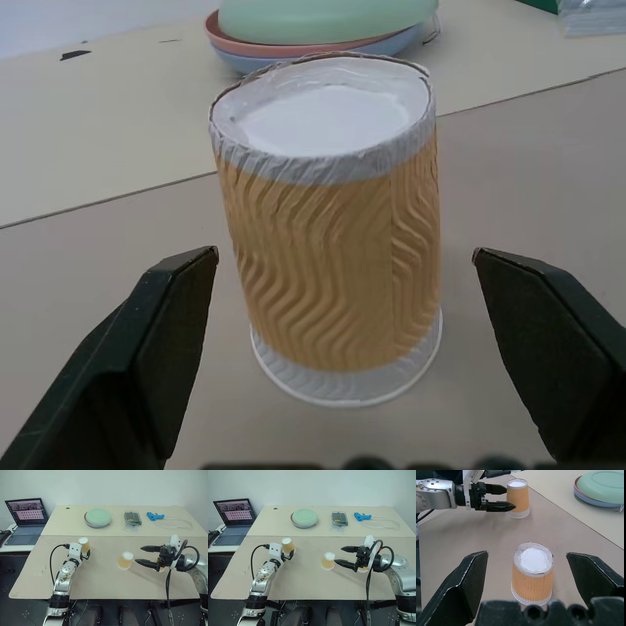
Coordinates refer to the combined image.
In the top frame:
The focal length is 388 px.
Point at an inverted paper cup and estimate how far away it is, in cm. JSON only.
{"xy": [327, 230], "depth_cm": 9.0}
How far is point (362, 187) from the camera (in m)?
0.085
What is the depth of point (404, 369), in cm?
12.0
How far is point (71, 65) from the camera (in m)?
0.436
